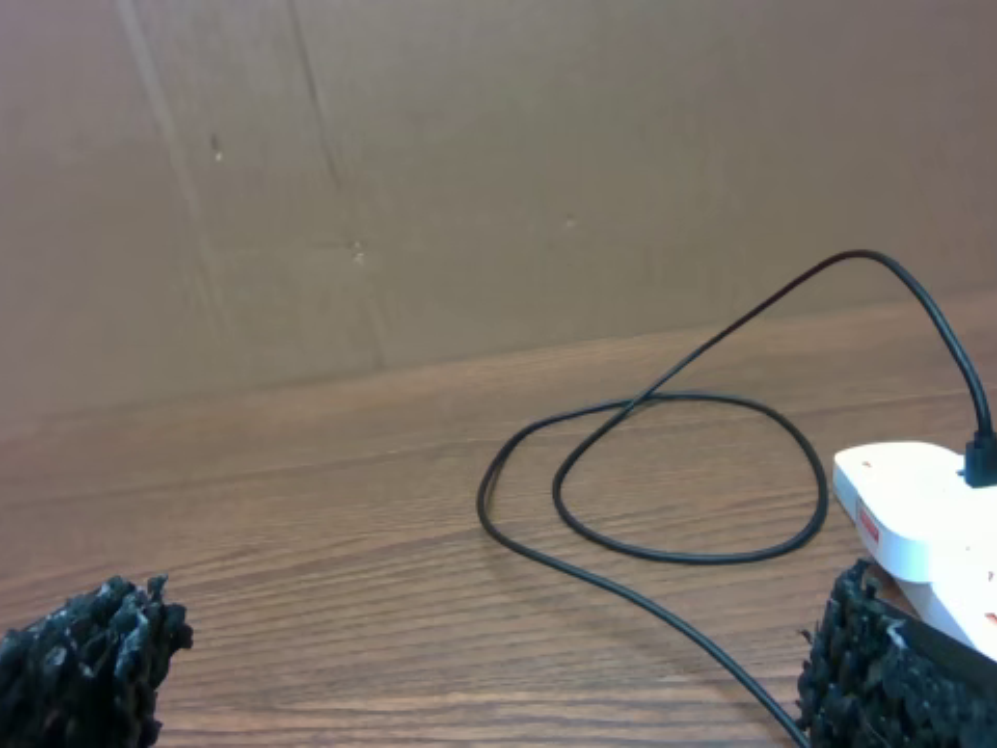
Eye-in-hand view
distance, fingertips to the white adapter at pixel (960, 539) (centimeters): 26.2
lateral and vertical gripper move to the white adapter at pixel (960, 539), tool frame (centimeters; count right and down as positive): [18.9, 10.4]
